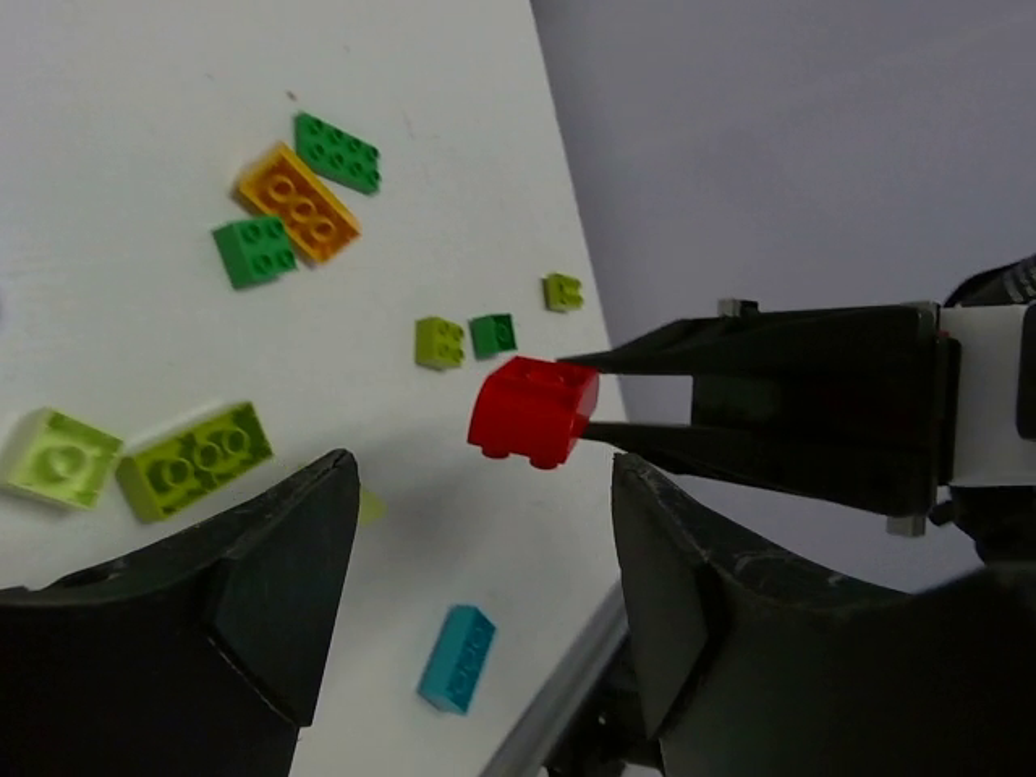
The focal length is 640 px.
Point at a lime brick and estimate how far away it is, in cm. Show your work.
Location: (59, 460)
Opposite edges: (42, 499), (76, 420)
Span in the image = sqrt((76 - 42)^2 + (499 - 420)^2) = 86 px
Actual span ≈ 3.2 cm
Depth = focal length * actual span / span in the image = 640 * 3.2 / 86 = 23.8 cm
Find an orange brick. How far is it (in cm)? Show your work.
Location: (279, 185)
Opposite edges: (256, 163), (341, 248)
Span in the image = sqrt((341 - 256)^2 + (248 - 163)^2) = 120 px
Actual span ≈ 6.6 cm
Depth = focal length * actual span / span in the image = 640 * 6.6 / 120 = 35.2 cm
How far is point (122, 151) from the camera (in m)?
0.297
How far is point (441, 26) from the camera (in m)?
0.532
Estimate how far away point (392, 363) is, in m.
0.435
